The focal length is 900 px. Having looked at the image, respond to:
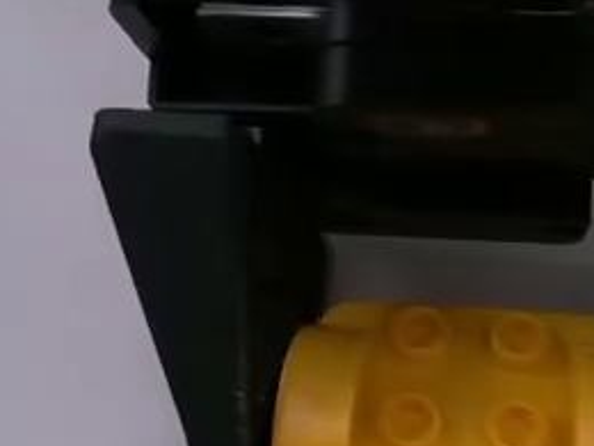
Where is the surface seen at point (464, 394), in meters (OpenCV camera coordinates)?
(0.023, 0.023, 0.118)

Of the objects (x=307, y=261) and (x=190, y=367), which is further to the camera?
(x=307, y=261)

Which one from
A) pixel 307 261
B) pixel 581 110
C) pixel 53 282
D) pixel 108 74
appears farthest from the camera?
pixel 108 74

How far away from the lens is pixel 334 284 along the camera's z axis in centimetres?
18.1

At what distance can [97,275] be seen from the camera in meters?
0.19

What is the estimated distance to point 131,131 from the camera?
11.8cm

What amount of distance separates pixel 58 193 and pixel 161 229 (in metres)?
0.09

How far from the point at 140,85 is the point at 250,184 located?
112 mm

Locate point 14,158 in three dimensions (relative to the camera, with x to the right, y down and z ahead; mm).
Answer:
(-60, -13, 213)

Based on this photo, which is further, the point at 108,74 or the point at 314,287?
the point at 108,74

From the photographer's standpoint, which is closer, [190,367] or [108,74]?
[190,367]

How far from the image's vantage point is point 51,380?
17.7cm

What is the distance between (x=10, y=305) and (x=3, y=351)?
0.035 ft

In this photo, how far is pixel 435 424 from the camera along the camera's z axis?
0.12 metres

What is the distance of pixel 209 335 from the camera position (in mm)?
119

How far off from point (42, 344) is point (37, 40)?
0.287ft

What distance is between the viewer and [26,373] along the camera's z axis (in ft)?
0.59

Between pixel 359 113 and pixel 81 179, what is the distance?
108 millimetres

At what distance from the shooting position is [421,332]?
4.90 inches

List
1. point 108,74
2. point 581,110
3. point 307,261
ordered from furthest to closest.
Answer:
point 108,74
point 307,261
point 581,110

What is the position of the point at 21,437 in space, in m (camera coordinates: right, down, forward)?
(-0.049, 0.039, 0.170)

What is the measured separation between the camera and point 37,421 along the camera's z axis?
17.2 centimetres
